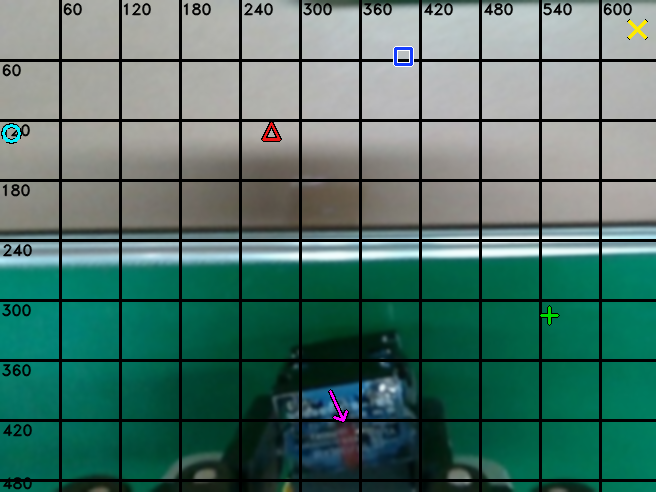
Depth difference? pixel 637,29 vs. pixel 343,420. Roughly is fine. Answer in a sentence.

Depth difference is 7 cm.

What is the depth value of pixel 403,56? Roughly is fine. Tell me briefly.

22 cm from the camera.

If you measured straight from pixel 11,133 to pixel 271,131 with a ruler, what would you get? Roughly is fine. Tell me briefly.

Looks like 10 cm.

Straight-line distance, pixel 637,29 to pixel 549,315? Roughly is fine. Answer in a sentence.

The distance is about 13 cm.

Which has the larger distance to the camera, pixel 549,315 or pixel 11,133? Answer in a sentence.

Pixel 11,133 is the more distant one.

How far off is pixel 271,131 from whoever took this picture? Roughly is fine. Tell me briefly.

24 cm.

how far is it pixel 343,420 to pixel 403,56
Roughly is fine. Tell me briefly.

Somewhere around 14 cm.

